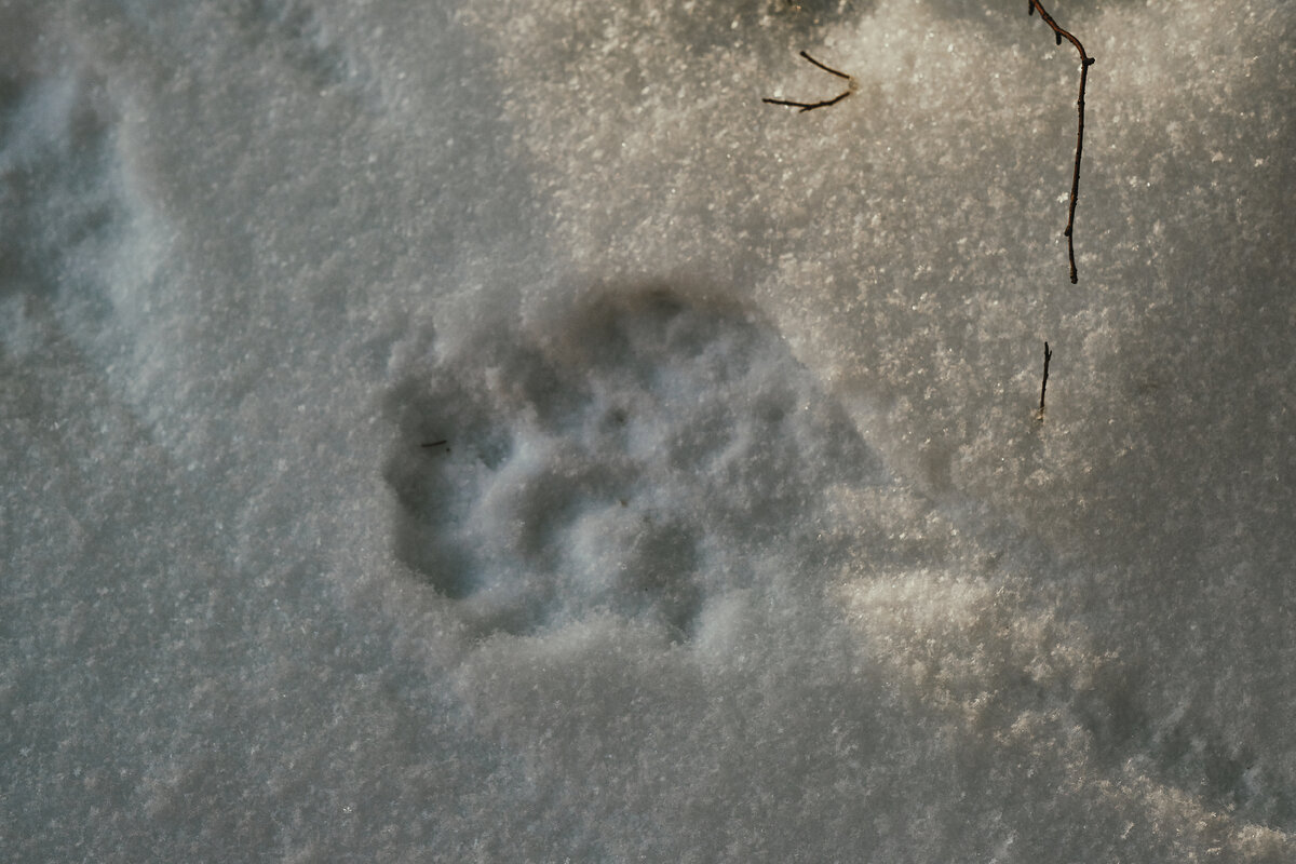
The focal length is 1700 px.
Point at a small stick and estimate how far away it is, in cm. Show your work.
Position in the image: (824, 102)
Endpoints: (766, 104), (850, 77)
Size in pixels = sqrt((850 - 766)**2 + (104 - 77)**2) = 88 px
Actual size ~ 2.1 cm
Distance from the camera = focal length * actual size / size in pixels = 1700 * 2.1 / 88 = 40.6 cm
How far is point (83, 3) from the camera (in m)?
0.411
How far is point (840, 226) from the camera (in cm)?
40.3
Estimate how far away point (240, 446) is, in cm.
40.2
